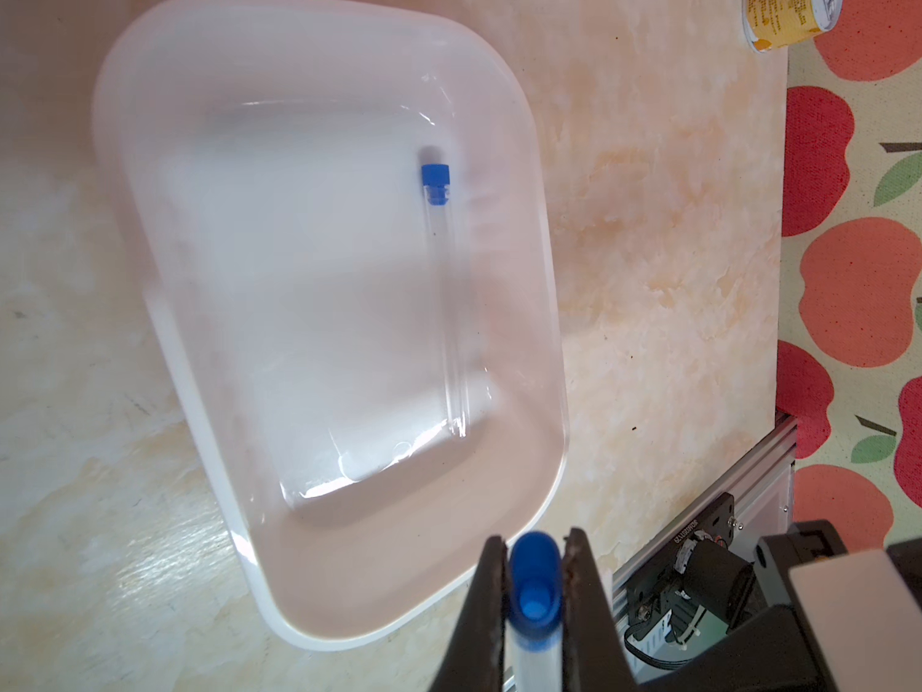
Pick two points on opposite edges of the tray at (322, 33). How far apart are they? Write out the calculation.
True size ≈ 16.2 cm
Edge pixels: (161, 352), (549, 239)
Size in the image = √((549 - 161)² + (352 - 239)²) = 404 px
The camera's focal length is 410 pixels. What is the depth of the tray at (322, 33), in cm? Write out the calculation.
Distance from the camera = focal length · true size / size in the image = 410 · 16.2 / 404 = 16.4 cm
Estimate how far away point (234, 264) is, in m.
0.19
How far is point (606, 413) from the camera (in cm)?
36.9
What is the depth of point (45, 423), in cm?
16.2
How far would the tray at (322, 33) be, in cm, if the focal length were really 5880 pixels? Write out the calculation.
Distance from the camera = focal length · true size / size in the image = 5880 · 16.2 / 404 = 235.8 cm
